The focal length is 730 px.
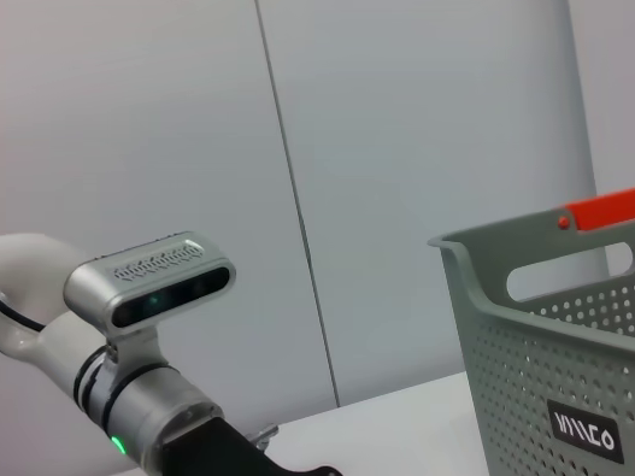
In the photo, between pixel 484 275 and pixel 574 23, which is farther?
pixel 574 23

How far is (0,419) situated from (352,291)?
396 mm

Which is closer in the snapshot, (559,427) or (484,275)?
(559,427)

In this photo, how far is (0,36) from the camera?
0.73 meters

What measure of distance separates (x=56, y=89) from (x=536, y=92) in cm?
54.2

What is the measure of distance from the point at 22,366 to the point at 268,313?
0.26 m

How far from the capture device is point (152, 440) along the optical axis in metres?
0.44

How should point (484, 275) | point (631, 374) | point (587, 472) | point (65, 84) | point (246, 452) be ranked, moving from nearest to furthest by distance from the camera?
1. point (631, 374)
2. point (587, 472)
3. point (246, 452)
4. point (484, 275)
5. point (65, 84)

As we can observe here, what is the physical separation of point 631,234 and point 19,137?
0.58 meters

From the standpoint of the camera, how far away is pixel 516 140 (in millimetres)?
878

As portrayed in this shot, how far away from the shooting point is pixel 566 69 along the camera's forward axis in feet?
2.89

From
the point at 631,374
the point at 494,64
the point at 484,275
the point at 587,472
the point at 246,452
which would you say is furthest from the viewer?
the point at 494,64

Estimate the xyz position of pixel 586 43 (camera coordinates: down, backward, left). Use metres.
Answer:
(-0.217, -0.825, -0.301)

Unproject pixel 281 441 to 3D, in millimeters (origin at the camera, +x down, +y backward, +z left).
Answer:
(208, -742, 37)

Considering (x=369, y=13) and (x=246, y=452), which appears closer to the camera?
(x=246, y=452)

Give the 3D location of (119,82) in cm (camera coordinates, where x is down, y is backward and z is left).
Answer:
(-16.1, -76.6, 20.5)

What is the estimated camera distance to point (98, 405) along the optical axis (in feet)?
1.57

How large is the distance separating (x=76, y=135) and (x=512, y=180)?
499 millimetres

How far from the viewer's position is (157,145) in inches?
30.69

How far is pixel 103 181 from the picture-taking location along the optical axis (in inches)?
30.26

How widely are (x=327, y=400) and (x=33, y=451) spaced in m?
0.32

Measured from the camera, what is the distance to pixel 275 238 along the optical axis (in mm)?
818

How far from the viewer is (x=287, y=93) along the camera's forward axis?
2.654 ft
